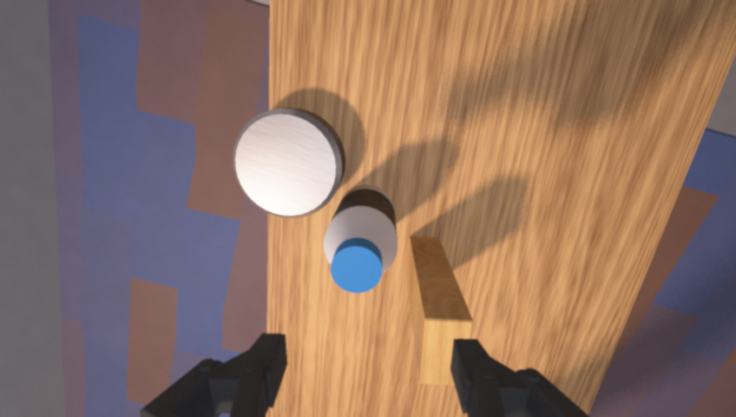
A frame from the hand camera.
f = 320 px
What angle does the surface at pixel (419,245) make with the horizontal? 90 deg
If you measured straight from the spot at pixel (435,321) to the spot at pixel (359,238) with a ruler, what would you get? 6 centimetres
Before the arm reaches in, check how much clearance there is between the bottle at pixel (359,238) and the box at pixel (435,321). 2 centimetres
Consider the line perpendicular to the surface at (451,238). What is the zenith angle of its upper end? 0 deg
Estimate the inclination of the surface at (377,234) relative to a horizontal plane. 61 deg
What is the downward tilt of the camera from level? 72 deg
